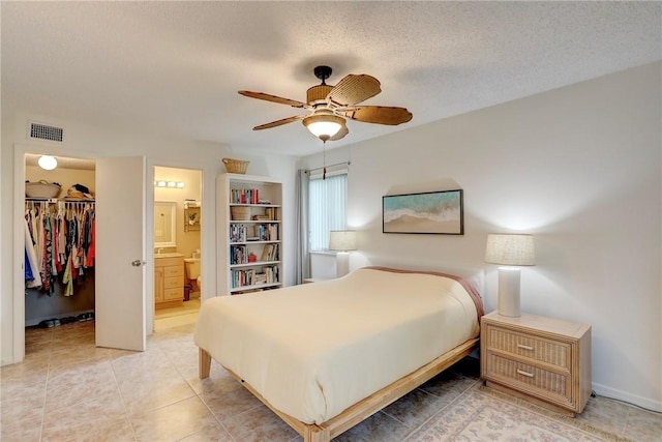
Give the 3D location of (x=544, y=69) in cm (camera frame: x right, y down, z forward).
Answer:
(155, -110, 230)

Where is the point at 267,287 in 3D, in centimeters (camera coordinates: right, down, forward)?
(-95, 99, 475)

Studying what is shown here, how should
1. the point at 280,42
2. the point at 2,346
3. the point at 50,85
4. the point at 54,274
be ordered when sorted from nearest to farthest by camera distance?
the point at 280,42 → the point at 50,85 → the point at 2,346 → the point at 54,274

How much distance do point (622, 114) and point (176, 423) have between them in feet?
12.6

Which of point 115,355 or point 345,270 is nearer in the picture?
point 115,355

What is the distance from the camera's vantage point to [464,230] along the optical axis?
10.4 ft

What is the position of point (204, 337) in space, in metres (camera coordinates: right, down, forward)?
(-1.03, 0.95, 2.57)

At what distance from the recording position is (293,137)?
13.3 ft

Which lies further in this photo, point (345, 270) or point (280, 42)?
point (345, 270)

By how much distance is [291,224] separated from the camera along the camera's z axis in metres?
5.13

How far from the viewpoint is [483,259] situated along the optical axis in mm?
3057

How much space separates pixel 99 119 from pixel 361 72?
281cm

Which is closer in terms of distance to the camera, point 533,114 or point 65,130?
point 533,114

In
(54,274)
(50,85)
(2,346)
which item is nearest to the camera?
(50,85)

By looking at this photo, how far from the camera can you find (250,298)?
2.69 meters

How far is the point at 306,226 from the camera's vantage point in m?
5.06

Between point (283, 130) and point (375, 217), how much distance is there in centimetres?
156

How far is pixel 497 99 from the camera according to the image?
112 inches

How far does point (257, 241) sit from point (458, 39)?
3.56 meters

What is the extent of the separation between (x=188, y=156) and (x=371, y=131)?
7.83 ft

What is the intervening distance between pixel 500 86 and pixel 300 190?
10.4 feet

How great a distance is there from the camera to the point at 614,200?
2.36 metres

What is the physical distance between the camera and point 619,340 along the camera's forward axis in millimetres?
2348
